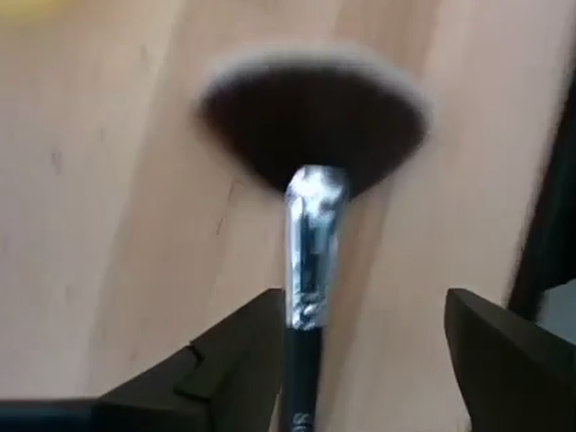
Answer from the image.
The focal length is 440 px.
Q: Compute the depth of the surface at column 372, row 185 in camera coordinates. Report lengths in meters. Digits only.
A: 0.143
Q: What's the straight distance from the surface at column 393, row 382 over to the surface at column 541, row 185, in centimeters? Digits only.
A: 9.8
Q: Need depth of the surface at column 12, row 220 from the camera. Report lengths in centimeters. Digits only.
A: 11.8
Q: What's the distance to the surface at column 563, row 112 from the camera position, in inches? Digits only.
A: 6.6
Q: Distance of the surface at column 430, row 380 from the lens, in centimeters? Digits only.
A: 16.3
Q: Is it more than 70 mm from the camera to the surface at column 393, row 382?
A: yes
